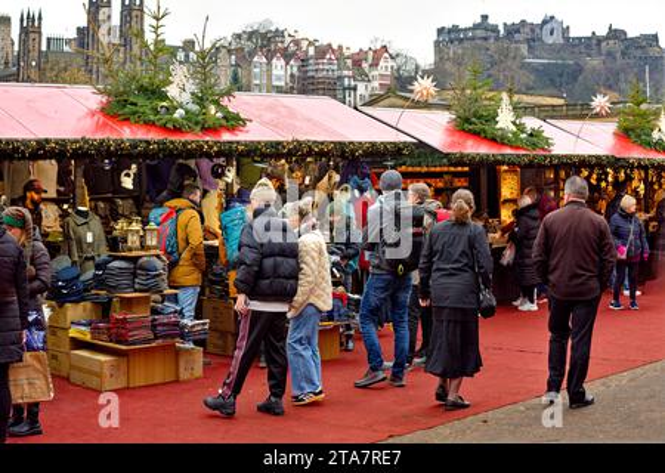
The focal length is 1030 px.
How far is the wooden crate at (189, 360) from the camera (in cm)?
946.1
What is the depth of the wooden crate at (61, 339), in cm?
965.6
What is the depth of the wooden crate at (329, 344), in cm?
1056.2
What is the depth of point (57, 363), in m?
9.62
